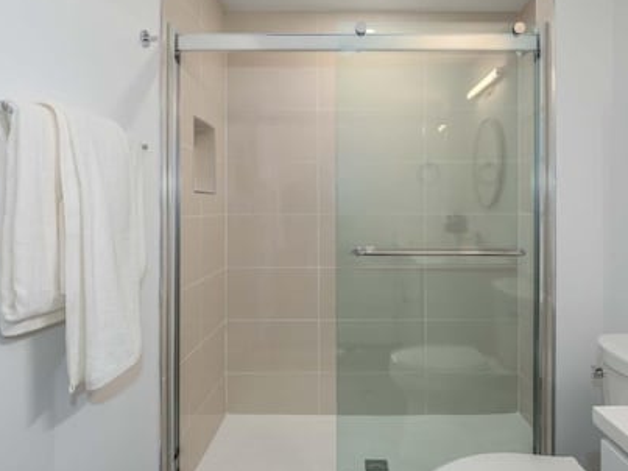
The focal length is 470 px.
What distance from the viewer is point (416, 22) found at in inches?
99.8

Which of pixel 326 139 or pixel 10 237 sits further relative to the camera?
pixel 326 139

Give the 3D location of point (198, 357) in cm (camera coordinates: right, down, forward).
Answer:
(-51, 54, 218)

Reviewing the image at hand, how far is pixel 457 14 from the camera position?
2.51 m

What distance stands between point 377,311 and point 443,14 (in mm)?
1717

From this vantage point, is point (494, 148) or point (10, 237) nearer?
point (10, 237)

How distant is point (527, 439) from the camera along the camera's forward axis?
1843 millimetres

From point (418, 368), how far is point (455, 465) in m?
0.65

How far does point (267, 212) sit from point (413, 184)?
897 mm

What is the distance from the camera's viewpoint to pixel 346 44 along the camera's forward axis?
1.79 meters

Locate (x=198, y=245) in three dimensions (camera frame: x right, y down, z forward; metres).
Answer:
(-0.50, 0.04, 2.14)

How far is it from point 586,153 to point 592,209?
0.70 ft

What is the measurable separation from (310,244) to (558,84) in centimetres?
143

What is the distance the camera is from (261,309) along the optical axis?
2.59 metres

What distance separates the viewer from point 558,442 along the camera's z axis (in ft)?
5.60

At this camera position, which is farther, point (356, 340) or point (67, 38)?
point (356, 340)

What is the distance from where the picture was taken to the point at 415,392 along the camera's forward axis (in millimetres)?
2015

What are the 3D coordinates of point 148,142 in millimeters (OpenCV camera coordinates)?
(-577, -332, 1689)

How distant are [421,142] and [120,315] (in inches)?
52.7

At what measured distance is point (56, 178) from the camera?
39.6 inches

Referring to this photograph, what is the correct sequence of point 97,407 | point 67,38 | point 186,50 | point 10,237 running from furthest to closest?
point 186,50
point 97,407
point 67,38
point 10,237

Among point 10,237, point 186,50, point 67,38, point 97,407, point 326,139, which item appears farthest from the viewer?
point 326,139

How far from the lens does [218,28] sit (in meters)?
2.50
